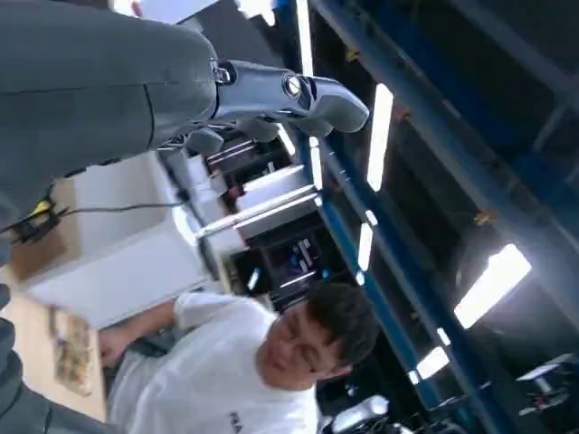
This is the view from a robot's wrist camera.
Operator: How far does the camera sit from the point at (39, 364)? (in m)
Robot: 0.527 meters
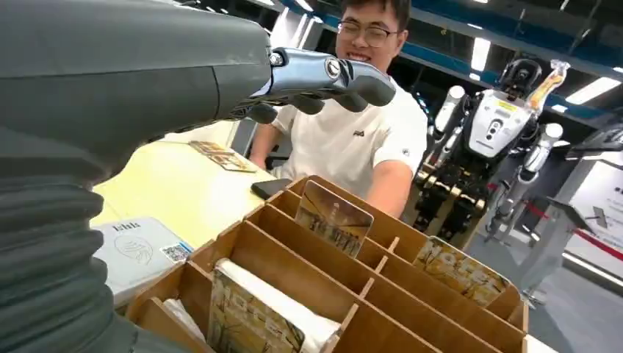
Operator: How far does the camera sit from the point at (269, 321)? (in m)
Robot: 0.142 meters
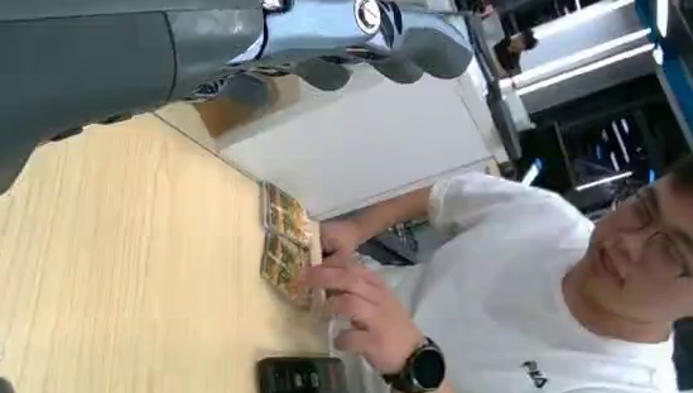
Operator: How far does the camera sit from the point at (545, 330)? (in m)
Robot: 0.720 meters
